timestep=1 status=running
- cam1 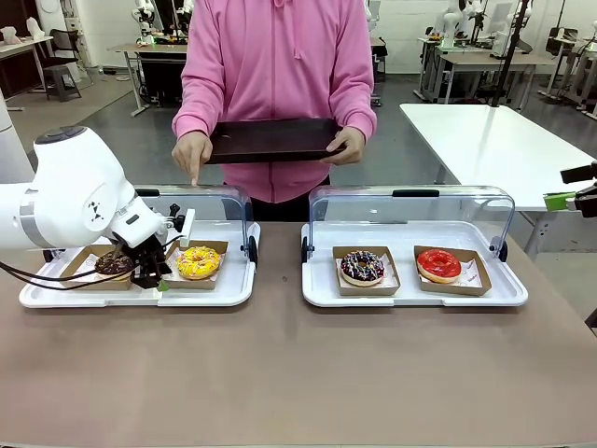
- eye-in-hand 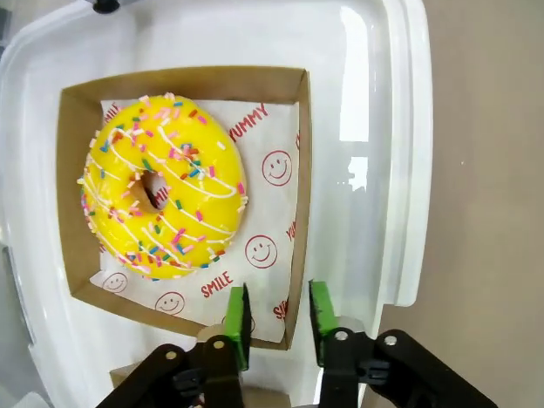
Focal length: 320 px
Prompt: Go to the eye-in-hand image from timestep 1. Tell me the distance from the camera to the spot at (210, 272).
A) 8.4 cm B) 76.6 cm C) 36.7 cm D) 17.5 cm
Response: D

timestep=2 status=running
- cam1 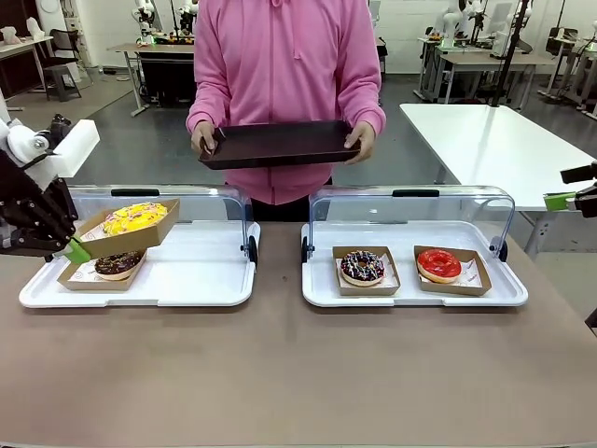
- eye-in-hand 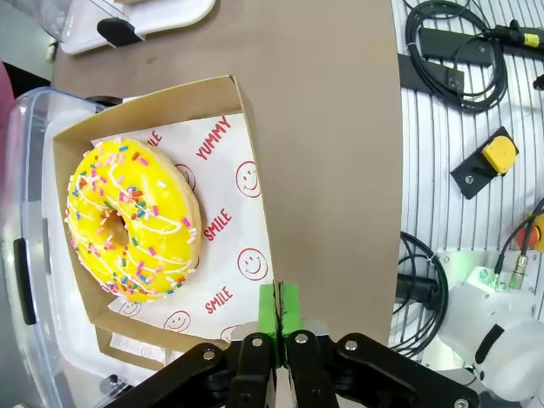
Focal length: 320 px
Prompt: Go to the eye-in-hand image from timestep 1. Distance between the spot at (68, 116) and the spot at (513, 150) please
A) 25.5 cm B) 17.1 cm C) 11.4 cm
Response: A

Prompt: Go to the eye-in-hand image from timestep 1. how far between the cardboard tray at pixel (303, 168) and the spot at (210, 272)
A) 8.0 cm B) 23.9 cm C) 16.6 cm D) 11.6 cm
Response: A

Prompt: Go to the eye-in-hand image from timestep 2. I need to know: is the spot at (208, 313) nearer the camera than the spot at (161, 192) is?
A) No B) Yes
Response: A

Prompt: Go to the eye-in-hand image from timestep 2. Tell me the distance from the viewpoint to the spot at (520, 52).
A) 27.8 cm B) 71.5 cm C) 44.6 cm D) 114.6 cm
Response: C

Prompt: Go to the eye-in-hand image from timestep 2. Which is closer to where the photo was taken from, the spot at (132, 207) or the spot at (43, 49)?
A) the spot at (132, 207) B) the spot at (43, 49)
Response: A

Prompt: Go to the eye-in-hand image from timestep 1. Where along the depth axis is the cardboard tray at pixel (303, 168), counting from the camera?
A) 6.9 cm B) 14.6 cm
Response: B

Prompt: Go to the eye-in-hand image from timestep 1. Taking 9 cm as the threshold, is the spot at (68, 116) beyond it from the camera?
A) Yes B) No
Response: A

